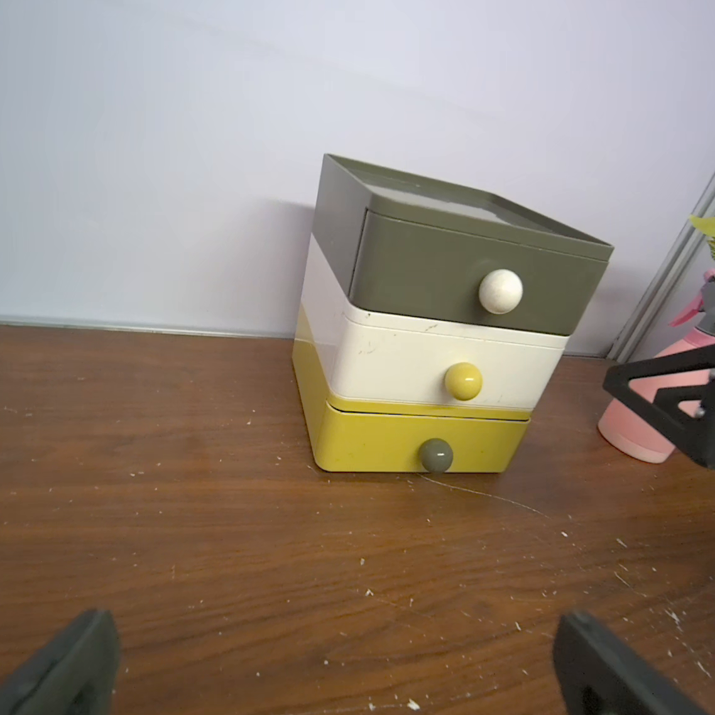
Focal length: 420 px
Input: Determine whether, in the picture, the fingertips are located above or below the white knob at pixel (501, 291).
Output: below
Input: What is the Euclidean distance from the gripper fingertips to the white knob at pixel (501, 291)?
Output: approx 25.1 centimeters
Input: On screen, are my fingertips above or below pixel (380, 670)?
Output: above
